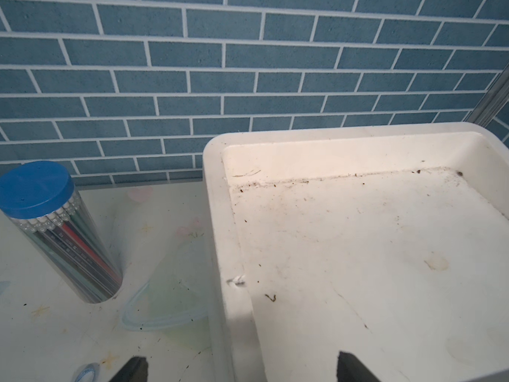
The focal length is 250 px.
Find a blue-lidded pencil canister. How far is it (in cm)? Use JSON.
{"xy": [36, 196], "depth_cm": 24.6}
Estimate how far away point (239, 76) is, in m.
0.447
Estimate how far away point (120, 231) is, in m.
0.468
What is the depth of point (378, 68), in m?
0.482
